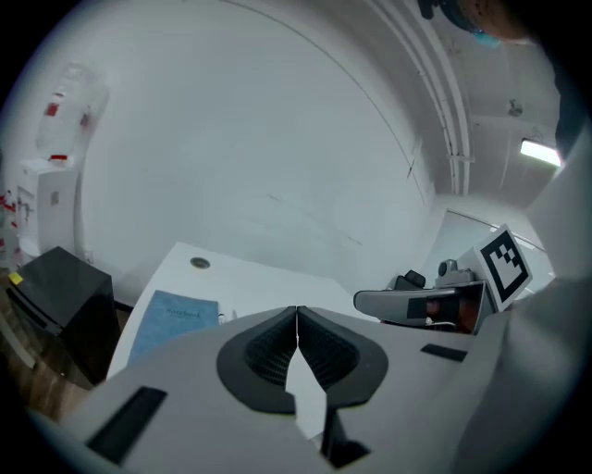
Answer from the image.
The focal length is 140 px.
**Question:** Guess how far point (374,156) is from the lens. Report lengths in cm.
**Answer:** Point (374,156) appears at a camera distance of 97.6 cm.

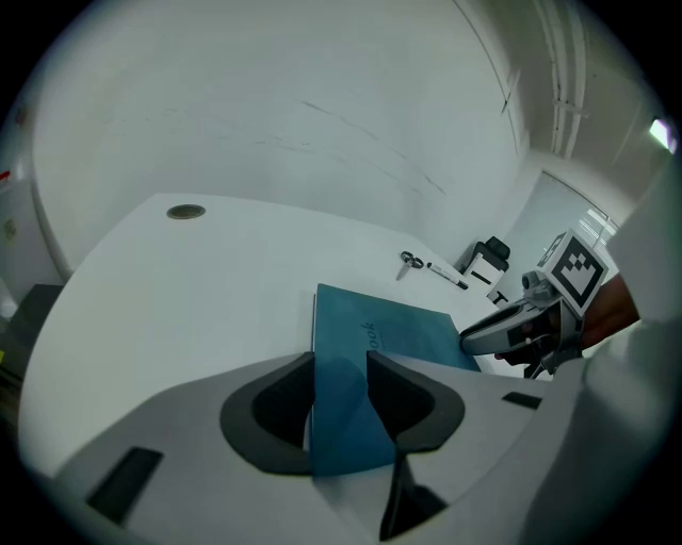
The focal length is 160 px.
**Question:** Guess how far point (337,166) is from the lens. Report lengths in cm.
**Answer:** Point (337,166) appears at a camera distance of 56.5 cm.

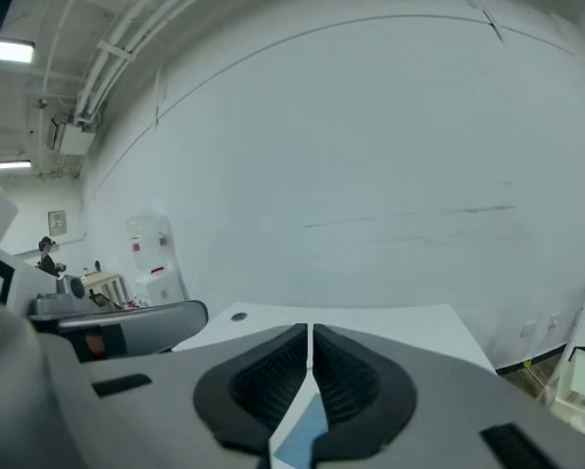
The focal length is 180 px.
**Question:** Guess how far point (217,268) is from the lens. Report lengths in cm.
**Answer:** Point (217,268) appears at a camera distance of 113.6 cm.

